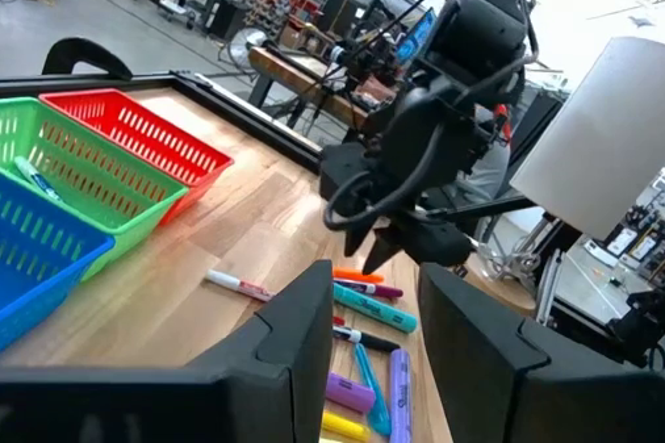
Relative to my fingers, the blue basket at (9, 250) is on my left.
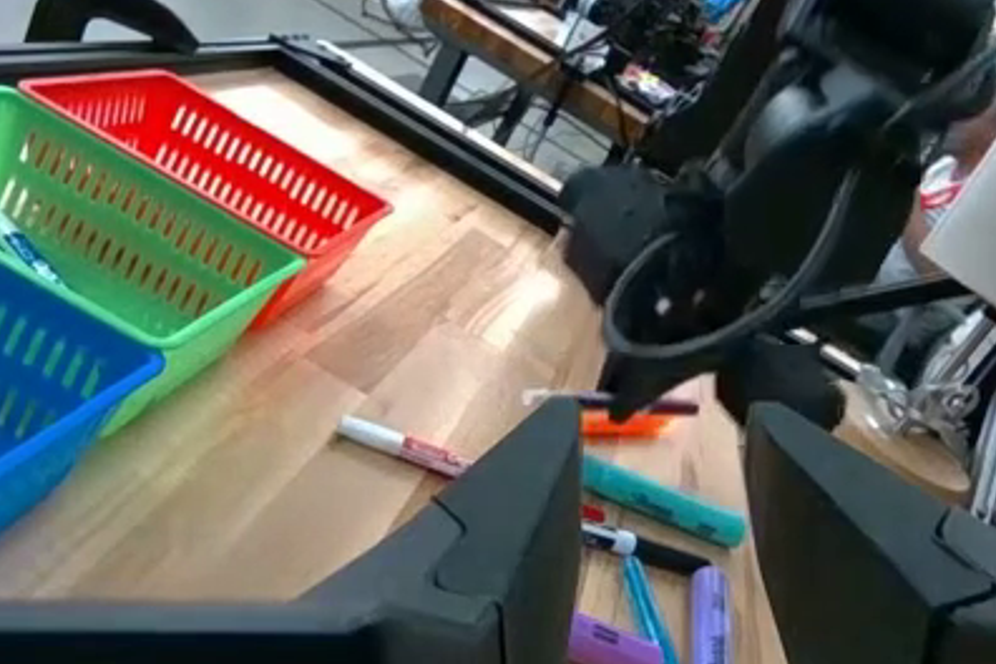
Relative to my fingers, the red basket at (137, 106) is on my left.
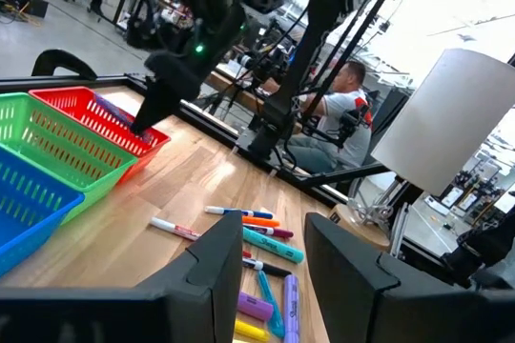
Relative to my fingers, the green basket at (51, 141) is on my left.
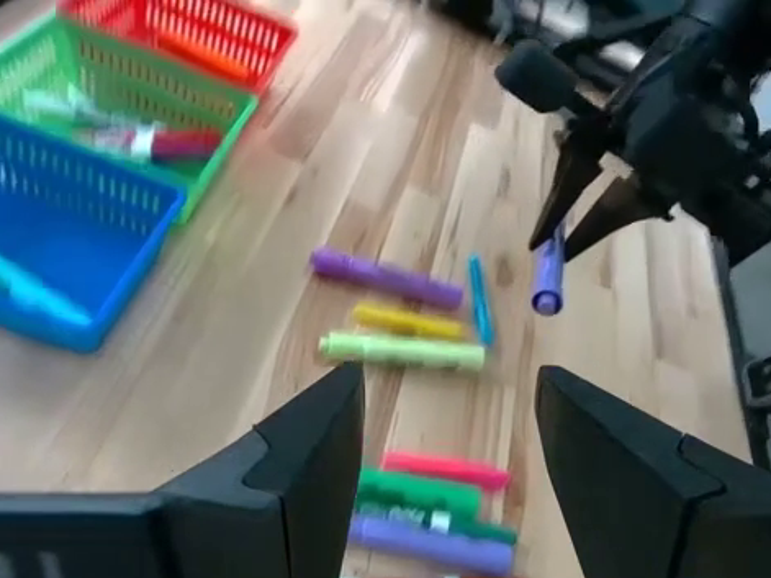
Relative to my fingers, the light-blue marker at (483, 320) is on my right.
